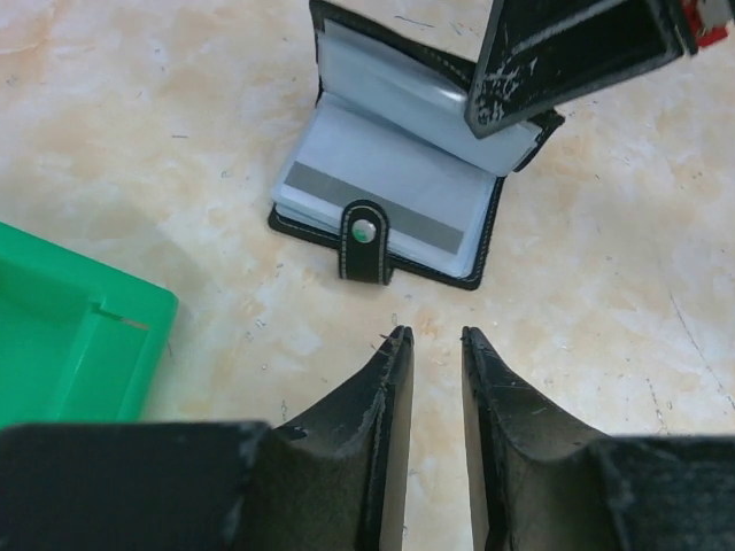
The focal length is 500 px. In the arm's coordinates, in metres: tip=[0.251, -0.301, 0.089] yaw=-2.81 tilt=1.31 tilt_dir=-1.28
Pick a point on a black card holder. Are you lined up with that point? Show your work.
Black card holder: pixel (447, 63)
Going straight down, the gripper lands at: (412, 391)
Error right in the image ~ 0.003 m
Error up in the image ~ 0.107 m
Image right, in the arm's axes = (cos(yaw), sin(yaw)) = (cos(-2.81), sin(-2.81)) = (-0.946, -0.326)
Image up, in the arm's axes = (-sin(yaw), cos(yaw)) = (0.326, -0.946)
Move = error right * image right + error up * image up = 0.003 * (-0.946, -0.326) + 0.107 * (0.326, -0.946) = (0.032, -0.102) m
Goal = tip + move = (0.251, -0.301) + (0.032, -0.102) = (0.283, -0.403) m
Distance to move = sqrt(0.032**2 + (-0.102)**2) = 0.107 m
Lined up (within 0.02 m)? 0.107 >= 0.02, so no
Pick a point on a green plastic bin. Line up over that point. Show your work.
Green plastic bin: pixel (85, 301)
Going straight down, the gripper lands at: (412, 391)
Error right in the image ~ -0.112 m
Error up in the image ~ 0.014 m
Image right, in the arm's axes = (cos(yaw), sin(yaw)) = (cos(-2.81), sin(-2.81)) = (-0.946, -0.326)
Image up, in the arm's axes = (-sin(yaw), cos(yaw)) = (0.326, -0.946)
Move = error right * image right + error up * image up = -0.112 * (-0.946, -0.326) + 0.014 * (0.326, -0.946) = (0.111, 0.023) m
Goal = tip + move = (0.251, -0.301) + (0.111, 0.023) = (0.362, -0.278) m
Distance to move = sqrt(0.111**2 + 0.023**2) = 0.113 m
Lined up to begin with (within 0.02 m)? 0.113 >= 0.02, so no
